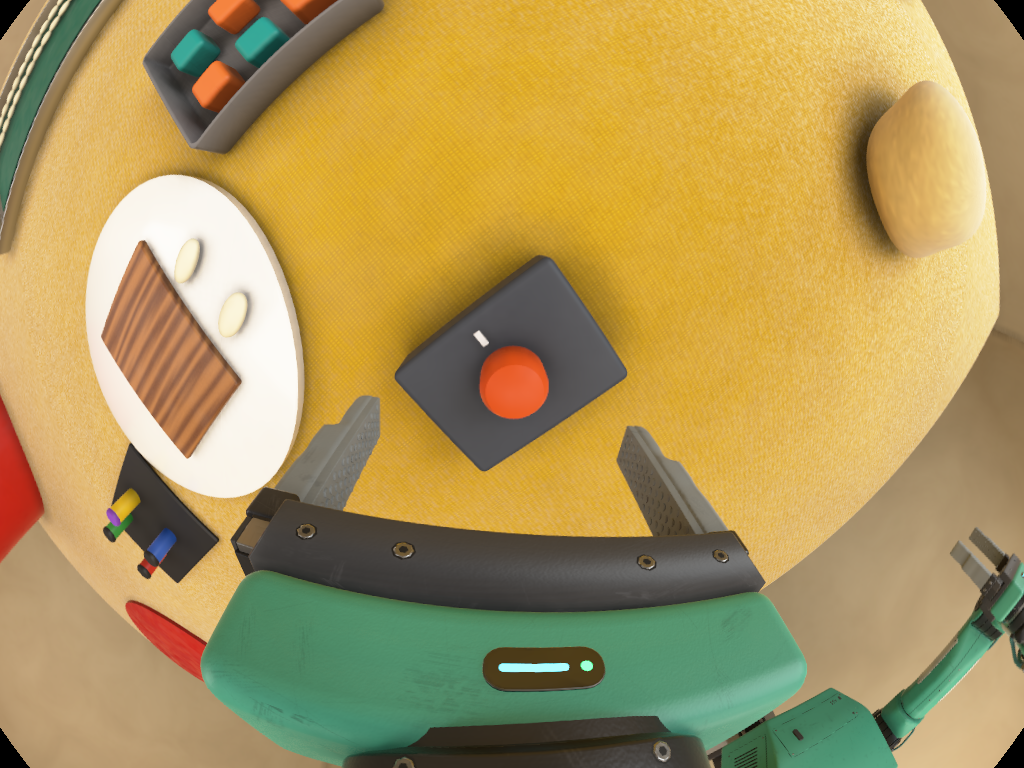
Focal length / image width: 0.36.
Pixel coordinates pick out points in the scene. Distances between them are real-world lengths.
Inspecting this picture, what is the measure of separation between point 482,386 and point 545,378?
1.49 inches

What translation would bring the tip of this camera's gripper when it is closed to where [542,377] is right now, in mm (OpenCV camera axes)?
(22, -25, 54)

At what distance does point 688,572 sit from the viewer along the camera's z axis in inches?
2.64

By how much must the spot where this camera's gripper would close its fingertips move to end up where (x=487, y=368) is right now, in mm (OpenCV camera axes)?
(-11, -30, 55)

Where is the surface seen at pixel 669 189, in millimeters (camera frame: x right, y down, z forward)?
(120, -148, 239)

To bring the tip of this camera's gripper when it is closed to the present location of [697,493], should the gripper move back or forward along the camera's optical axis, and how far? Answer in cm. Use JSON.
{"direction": "back", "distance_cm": 4.6}

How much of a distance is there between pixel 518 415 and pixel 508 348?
42 millimetres

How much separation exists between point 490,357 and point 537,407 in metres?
0.04

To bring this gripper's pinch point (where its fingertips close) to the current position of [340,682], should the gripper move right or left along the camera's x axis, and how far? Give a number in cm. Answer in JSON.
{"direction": "left", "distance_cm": 2.1}

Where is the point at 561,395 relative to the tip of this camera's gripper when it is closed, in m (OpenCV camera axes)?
(0.037, -0.014, 0.085)

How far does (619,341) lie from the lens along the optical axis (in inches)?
11.16

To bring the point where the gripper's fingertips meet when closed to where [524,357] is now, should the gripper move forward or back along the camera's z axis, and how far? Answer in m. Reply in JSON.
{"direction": "forward", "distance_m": 0.053}

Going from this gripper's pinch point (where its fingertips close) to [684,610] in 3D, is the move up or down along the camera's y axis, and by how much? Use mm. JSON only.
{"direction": "down", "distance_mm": 22}

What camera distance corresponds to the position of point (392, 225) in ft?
0.79

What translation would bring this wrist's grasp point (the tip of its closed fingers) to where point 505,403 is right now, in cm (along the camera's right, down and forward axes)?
(0.0, -1.0, 5.4)

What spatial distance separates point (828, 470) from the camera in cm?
36.1

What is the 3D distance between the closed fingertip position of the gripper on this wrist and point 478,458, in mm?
108

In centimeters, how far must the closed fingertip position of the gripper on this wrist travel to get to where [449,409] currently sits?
9.4

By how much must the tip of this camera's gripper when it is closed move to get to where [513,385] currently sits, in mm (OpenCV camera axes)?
(4, -20, 50)

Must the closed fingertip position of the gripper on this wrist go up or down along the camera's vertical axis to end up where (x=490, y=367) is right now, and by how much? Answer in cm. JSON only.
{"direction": "up", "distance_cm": 3.1}
